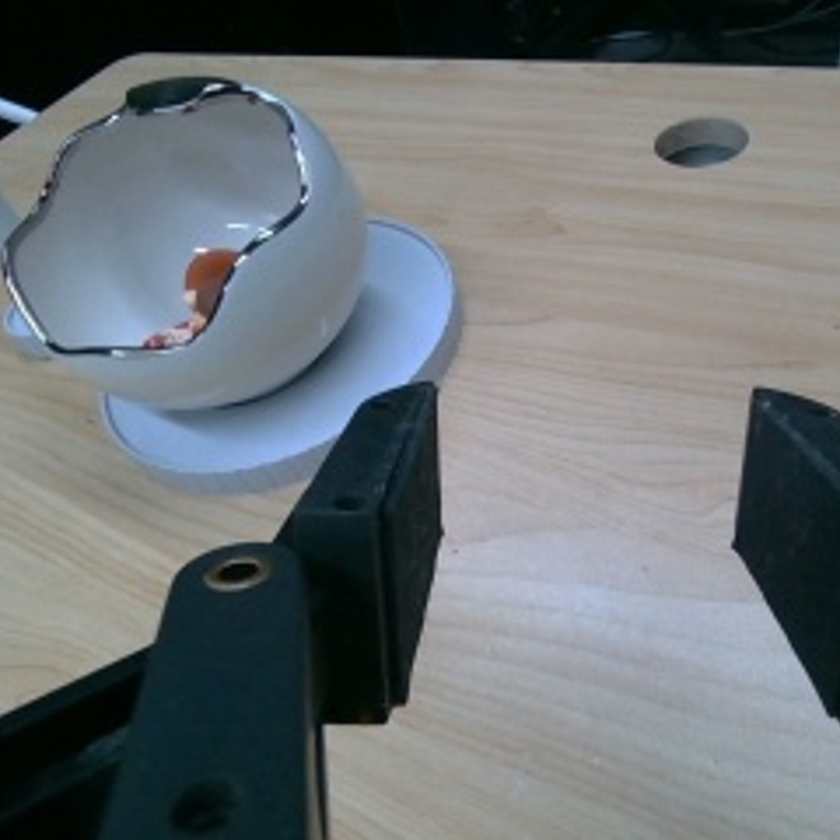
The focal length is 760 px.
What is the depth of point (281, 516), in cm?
29.5
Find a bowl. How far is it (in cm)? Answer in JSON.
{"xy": [183, 250], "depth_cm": 34.6}
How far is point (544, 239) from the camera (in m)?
0.380
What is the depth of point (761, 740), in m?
0.212
